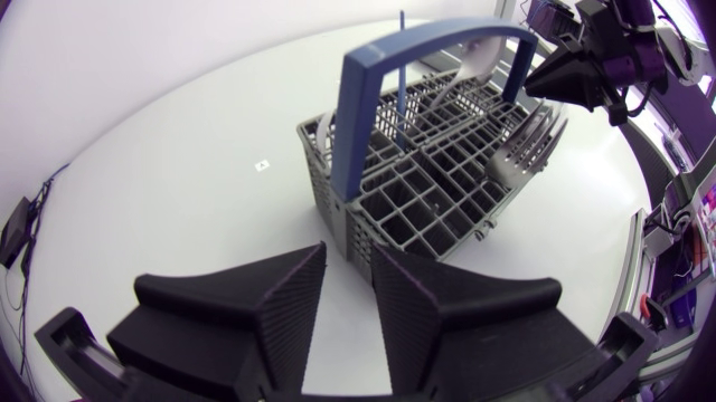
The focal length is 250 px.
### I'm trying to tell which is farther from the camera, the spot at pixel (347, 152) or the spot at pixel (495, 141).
I think the spot at pixel (495, 141).

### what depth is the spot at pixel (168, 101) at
Around 44.5 cm.

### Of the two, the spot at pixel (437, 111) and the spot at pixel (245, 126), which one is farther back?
The spot at pixel (245, 126) sits farther back.

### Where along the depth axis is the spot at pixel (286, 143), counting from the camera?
It's roughly 35.3 cm from the lens.

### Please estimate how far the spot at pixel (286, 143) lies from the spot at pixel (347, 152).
Best guess: 23.4 cm.

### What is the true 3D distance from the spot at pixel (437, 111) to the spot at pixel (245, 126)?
roughly 29.5 cm

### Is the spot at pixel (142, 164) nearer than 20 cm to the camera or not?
no

